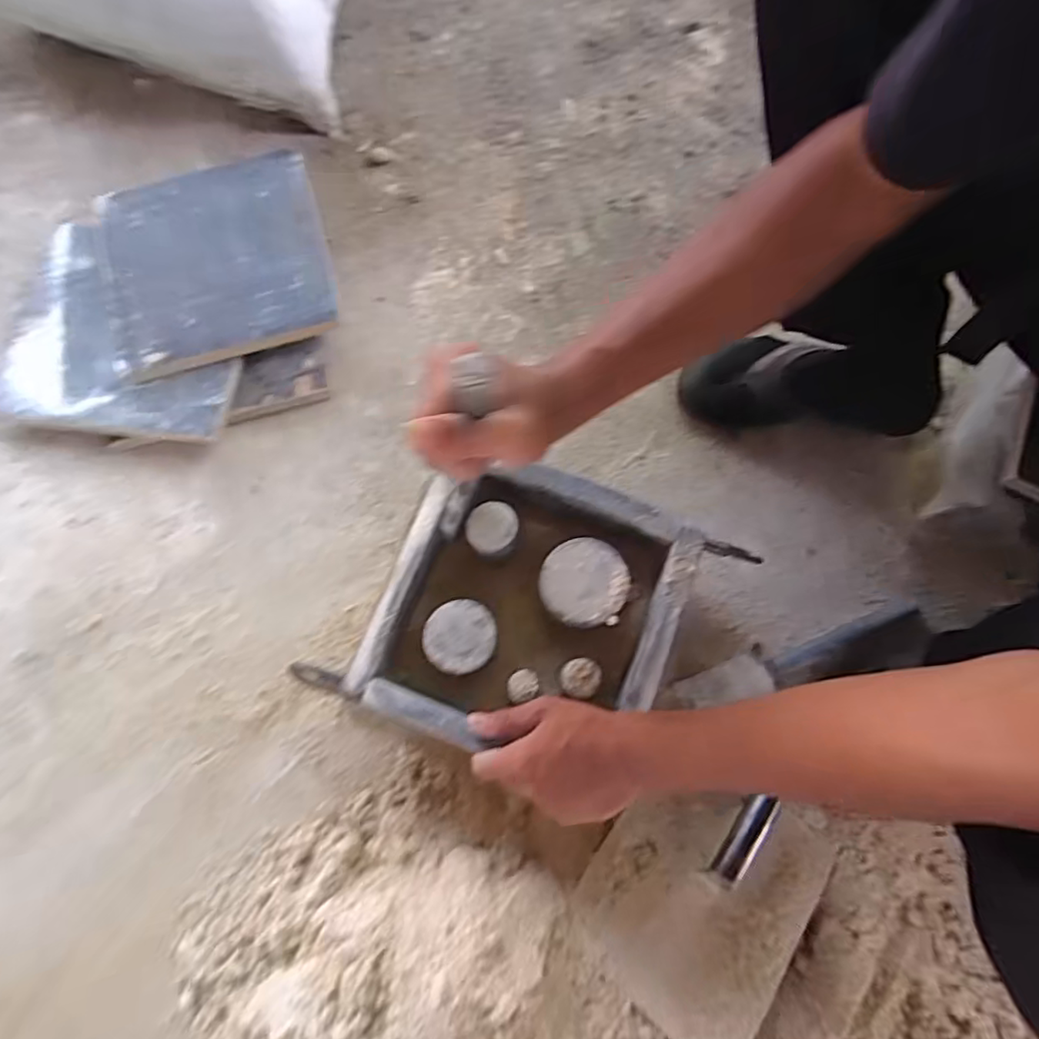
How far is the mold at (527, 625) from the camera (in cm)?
55.2
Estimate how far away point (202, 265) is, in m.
0.683
